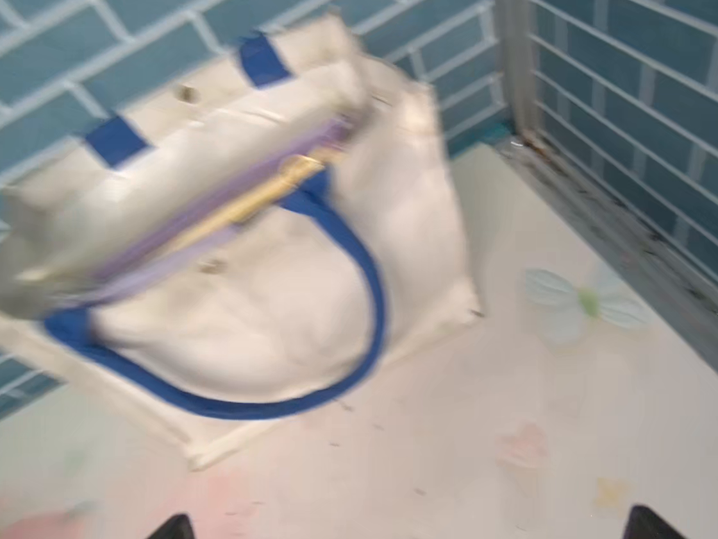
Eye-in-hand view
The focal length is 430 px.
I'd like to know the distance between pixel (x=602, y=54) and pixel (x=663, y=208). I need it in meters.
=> ~0.154 meters.
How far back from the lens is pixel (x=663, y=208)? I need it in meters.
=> ~0.410 meters.
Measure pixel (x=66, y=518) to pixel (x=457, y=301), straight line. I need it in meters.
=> ~0.458 meters.
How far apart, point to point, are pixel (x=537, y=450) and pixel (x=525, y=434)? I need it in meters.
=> ~0.014 meters.
